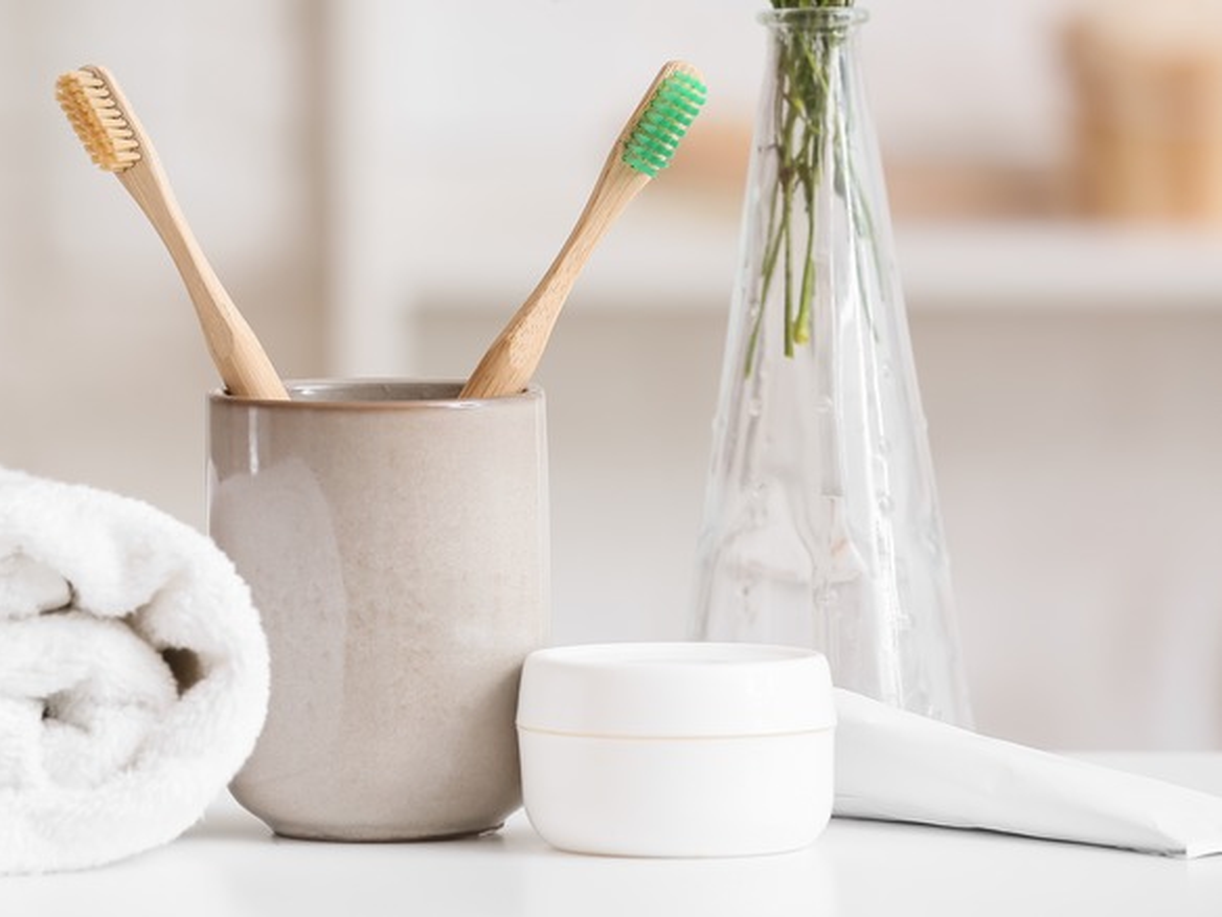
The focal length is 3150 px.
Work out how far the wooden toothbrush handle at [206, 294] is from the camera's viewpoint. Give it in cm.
Around 73.4 cm.

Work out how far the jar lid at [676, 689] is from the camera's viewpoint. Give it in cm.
Around 69.7 cm.

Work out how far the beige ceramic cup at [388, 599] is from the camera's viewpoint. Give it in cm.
Around 72.0 cm.

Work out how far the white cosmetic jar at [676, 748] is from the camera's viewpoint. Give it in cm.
Around 69.7 cm.

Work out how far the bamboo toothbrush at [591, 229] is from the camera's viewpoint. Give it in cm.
Around 74.0 cm.

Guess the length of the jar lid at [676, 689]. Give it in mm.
Roughly 68 mm at its longest.

